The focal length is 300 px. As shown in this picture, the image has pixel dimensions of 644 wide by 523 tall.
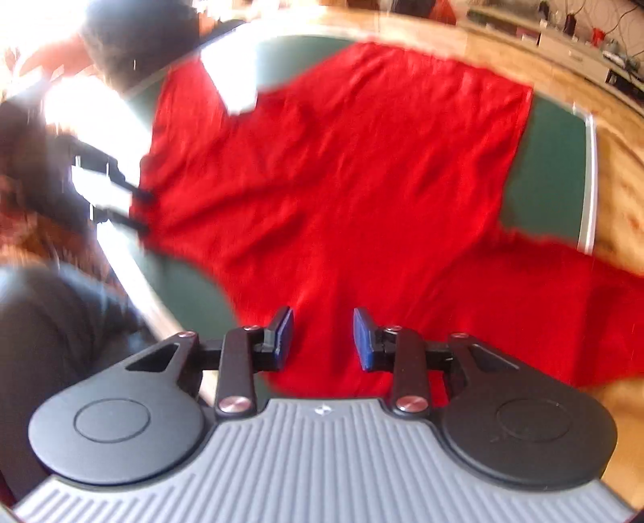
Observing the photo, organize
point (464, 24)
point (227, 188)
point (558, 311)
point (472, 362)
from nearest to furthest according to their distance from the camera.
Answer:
point (472, 362) < point (558, 311) < point (227, 188) < point (464, 24)

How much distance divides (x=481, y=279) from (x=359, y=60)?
0.405 metres

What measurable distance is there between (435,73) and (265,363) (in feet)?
1.530

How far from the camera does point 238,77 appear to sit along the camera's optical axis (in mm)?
441

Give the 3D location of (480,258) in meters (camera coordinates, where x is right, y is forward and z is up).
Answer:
(0.119, 0.208, -0.007)

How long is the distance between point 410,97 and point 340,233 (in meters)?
0.234

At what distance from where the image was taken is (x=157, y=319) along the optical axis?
0.713 ft

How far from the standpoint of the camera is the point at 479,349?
7.8cm

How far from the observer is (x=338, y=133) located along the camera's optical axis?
0.312 meters

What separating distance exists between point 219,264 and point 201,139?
19.7cm

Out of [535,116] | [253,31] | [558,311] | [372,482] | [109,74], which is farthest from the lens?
[109,74]

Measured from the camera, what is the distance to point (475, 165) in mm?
266

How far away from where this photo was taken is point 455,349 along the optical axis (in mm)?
79

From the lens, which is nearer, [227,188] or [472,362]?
[472,362]

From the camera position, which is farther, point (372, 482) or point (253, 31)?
point (253, 31)

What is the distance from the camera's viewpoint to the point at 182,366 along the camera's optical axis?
6.7 centimetres

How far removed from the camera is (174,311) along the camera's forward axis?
22.0cm

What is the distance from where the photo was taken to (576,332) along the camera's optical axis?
16.4 cm

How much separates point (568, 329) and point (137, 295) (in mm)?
364

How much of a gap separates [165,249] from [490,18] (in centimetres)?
217.4

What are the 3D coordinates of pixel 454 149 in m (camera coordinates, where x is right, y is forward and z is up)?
(0.135, 0.282, 0.106)

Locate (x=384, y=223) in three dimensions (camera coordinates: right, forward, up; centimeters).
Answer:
(4.8, 24.0, 2.2)

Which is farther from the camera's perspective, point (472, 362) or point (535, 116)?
point (535, 116)
